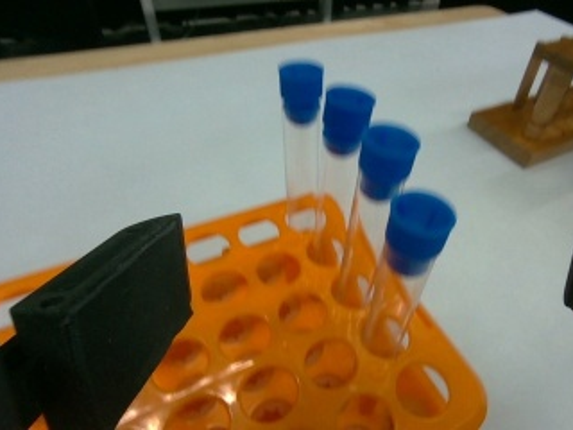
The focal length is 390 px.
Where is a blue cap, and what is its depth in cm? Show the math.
Location: (301, 74)
Edges: (301, 61), (301, 122)
Size in pixels = 122 − 61 = 61 px
True size ≈ 2.2 cm
Distance = focal length × true size / size in pixels = 390 × 2.2 / 61 = 14.1 cm
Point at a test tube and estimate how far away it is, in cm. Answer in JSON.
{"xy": [423, 217], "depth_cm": 9.8}
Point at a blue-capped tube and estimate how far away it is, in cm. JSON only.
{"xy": [391, 142], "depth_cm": 11.1}
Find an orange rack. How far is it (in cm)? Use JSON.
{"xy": [267, 366], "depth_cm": 13.0}
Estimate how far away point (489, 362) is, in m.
0.190
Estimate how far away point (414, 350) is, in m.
0.139
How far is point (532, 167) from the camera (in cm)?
30.9
